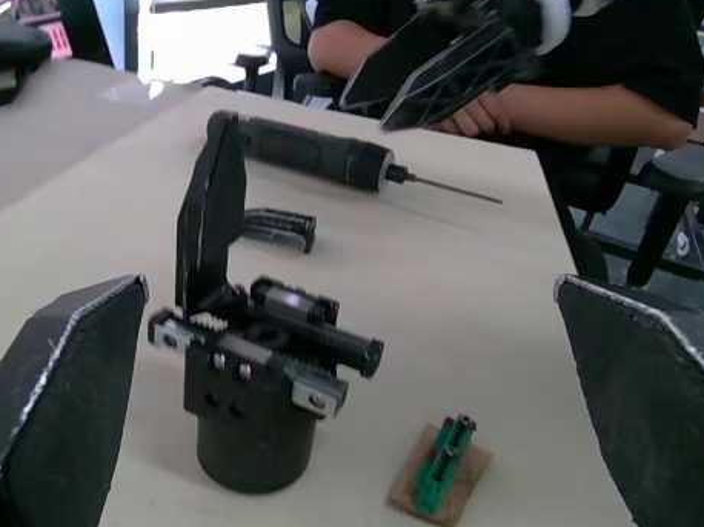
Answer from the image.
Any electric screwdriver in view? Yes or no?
Yes.
